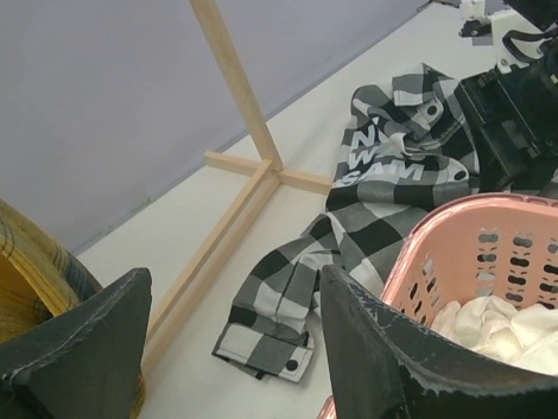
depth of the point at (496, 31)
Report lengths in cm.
I'd estimate 41.3 centimeters.
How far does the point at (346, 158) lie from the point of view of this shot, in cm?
59.8 centimeters.
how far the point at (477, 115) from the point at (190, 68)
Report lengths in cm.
approx 42.1 centimeters
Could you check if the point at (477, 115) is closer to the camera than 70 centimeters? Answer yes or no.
Yes.
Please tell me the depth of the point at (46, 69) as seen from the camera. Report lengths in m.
0.570 meters or so.
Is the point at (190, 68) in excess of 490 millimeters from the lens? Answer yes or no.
Yes.
